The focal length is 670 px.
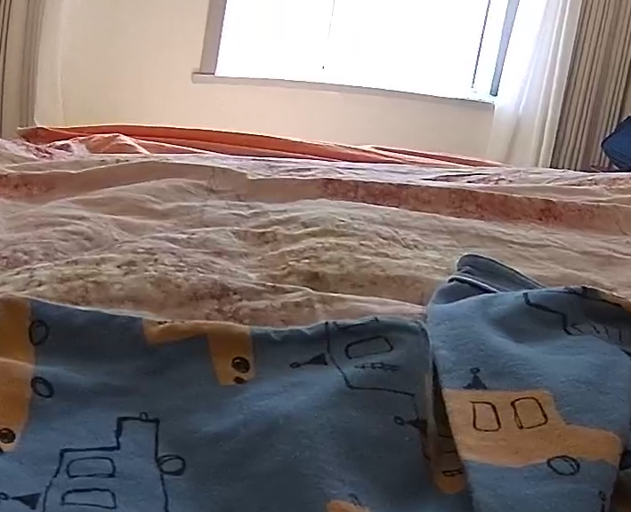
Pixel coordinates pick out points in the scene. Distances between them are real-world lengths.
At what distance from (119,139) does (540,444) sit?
1.212m

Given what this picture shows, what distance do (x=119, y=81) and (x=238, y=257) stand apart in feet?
7.671

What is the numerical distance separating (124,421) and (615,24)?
2853mm

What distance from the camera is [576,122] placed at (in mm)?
2634

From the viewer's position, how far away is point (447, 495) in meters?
0.194

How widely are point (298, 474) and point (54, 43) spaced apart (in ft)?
8.087

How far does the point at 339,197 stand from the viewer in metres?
0.554

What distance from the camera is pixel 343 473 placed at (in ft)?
0.633

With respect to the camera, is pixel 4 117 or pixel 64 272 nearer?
pixel 64 272

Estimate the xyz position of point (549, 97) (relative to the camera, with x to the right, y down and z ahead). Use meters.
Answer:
(0.934, -0.689, 2.593)

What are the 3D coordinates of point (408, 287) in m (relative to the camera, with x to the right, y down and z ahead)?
(0.050, 0.017, 0.357)

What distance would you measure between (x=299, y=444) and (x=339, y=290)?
163 mm

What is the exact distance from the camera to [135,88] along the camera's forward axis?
252.2 cm

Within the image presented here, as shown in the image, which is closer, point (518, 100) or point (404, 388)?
point (404, 388)

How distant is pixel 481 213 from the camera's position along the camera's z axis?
0.549m

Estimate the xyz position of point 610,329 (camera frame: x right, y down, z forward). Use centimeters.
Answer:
(13.9, 3.3, 29.1)

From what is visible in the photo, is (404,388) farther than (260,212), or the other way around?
(260,212)

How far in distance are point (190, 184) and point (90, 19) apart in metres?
2.200

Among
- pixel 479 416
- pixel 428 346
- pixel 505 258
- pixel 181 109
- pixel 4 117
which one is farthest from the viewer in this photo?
pixel 181 109

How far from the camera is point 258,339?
25.4 cm

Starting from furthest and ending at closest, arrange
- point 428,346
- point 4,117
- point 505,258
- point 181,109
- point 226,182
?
point 181,109
point 4,117
point 226,182
point 505,258
point 428,346

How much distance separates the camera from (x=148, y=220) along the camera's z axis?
0.481m

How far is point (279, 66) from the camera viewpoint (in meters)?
3.143
